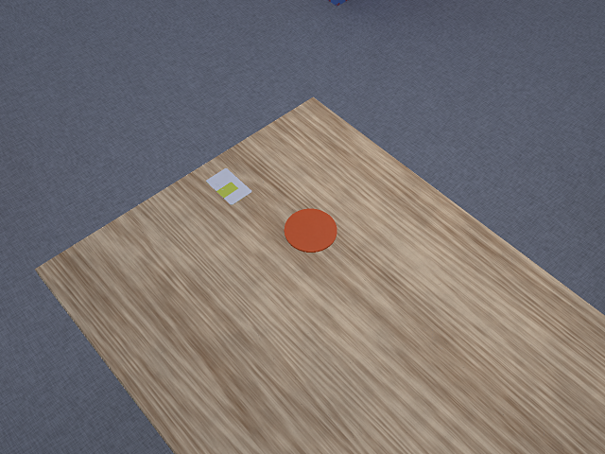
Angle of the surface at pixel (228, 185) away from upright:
90°
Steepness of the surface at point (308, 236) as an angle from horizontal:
0°
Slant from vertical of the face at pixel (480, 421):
90°
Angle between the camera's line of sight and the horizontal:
54°
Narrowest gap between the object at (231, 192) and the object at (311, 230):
101 mm
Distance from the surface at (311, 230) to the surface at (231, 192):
187 mm
